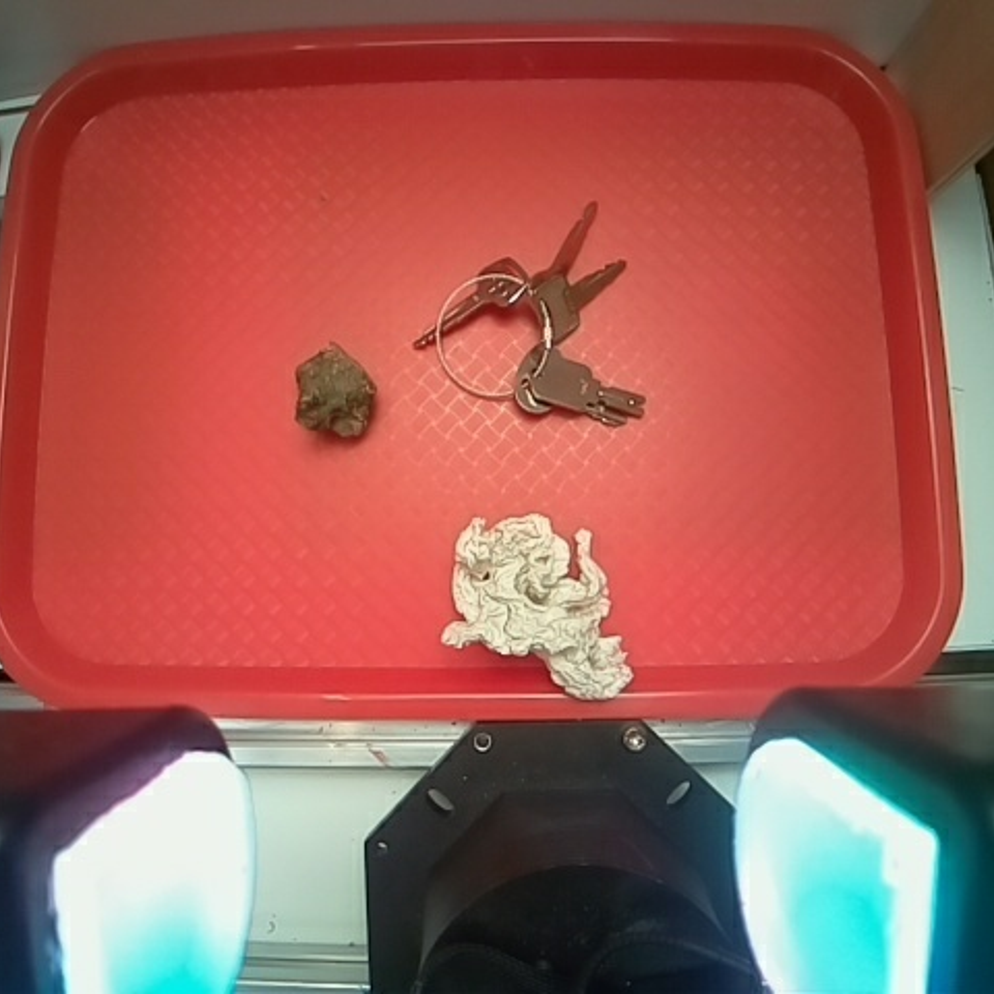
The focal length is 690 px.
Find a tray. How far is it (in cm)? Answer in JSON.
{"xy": [46, 620], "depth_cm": 29.1}
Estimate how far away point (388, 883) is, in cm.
26.2
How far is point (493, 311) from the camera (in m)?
0.299
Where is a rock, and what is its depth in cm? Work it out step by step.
Position in the image: (336, 392)
Endpoints: (335, 344), (335, 435)
Size in the image = 435 − 344 = 91 px
Physical size ≈ 3.7 cm
Depth = focal length × physical size ÷ size in the image = 690 × 3.7 ÷ 91 = 28.1 cm
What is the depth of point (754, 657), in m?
0.283
